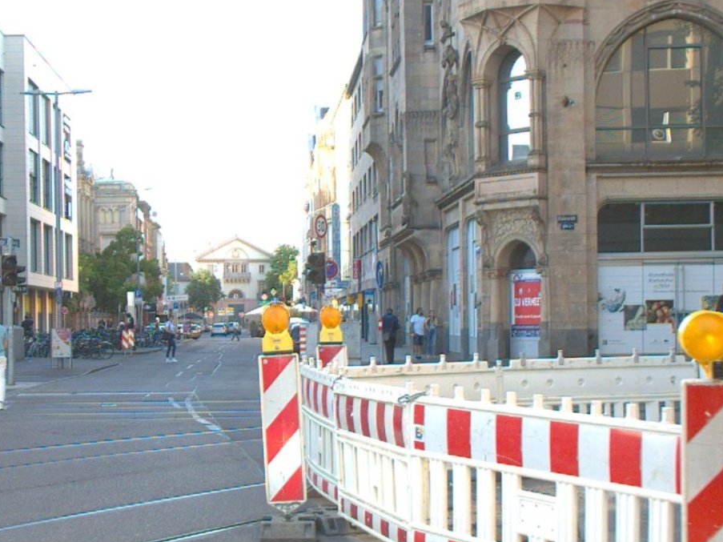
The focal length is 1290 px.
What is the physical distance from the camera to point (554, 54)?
35.5 metres

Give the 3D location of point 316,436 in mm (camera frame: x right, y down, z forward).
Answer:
(-382, 1356, 11044)

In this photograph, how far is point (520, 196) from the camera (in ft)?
117

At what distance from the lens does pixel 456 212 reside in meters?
44.0

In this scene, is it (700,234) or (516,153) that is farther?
(700,234)

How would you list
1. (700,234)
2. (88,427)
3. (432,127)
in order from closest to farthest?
(88,427) → (700,234) → (432,127)

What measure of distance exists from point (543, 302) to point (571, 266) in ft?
3.86

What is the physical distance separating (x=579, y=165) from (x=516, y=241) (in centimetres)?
278

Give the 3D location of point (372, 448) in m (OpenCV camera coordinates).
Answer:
(0.08, 1.18, 8.96)

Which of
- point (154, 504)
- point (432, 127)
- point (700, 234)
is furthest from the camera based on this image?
point (432, 127)

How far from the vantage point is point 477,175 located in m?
36.5

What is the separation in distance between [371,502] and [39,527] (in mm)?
2422

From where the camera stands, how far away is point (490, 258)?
120ft

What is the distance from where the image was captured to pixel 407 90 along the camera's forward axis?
46953 millimetres

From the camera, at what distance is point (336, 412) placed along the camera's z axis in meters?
10.1

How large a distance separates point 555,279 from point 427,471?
28.3 m

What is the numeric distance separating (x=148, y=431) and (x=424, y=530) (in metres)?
10.3

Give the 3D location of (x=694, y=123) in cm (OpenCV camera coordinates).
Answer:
(891, -376, 3598)

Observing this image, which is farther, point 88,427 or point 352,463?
point 88,427

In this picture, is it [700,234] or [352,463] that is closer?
[352,463]

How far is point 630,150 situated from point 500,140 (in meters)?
3.51

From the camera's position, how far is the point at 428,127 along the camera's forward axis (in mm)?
46934

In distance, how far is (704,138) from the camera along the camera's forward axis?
119 feet
